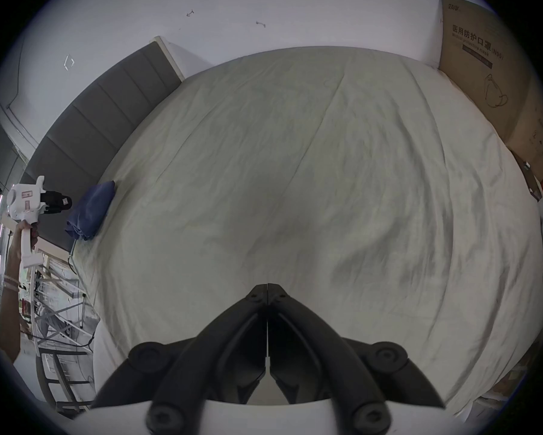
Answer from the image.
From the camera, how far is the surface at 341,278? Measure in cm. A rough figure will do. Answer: 15 cm
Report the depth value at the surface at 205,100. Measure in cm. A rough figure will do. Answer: 41 cm
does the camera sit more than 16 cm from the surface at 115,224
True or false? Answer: true
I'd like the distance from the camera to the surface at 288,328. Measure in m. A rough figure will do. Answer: 0.07 m
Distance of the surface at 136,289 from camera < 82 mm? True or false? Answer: false
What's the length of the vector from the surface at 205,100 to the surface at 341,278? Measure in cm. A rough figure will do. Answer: 55 cm
